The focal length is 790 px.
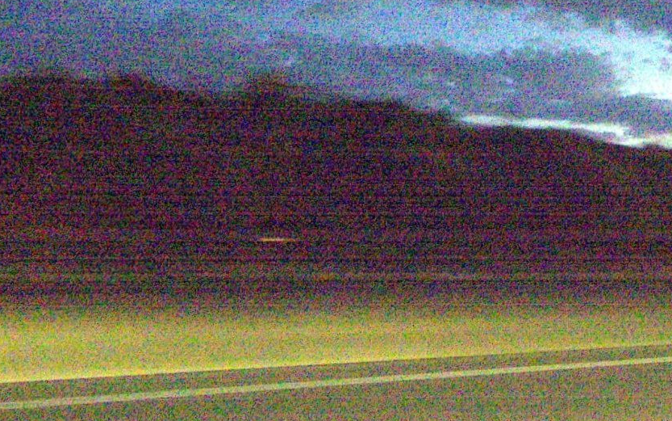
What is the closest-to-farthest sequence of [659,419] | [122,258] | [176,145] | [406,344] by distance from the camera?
[659,419] < [406,344] < [122,258] < [176,145]

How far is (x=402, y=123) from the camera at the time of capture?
39.4 metres

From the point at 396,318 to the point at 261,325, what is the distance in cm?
167

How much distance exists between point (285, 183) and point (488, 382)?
28.1m

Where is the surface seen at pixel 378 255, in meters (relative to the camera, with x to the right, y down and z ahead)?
(1.92, 1.90, 35.03)

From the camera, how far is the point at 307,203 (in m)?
36.9

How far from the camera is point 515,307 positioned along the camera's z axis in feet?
34.7

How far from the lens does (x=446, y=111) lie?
49627 mm

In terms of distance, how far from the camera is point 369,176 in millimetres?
38811

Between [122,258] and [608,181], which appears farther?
[608,181]

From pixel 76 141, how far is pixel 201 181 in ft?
16.0

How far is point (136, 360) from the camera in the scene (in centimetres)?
888

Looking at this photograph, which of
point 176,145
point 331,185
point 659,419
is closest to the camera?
point 659,419

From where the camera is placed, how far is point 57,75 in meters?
34.5

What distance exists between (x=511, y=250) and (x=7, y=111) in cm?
2138

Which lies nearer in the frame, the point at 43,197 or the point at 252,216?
the point at 43,197

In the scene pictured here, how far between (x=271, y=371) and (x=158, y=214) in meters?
26.1

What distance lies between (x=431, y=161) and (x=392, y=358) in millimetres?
28301

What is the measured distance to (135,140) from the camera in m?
33.6

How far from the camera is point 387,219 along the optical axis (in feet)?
123

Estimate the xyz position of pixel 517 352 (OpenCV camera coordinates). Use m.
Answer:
(2.40, 1.81, 10.27)

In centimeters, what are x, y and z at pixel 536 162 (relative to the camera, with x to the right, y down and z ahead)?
(1041, -243, 4060)

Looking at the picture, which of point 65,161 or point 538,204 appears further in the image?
point 538,204
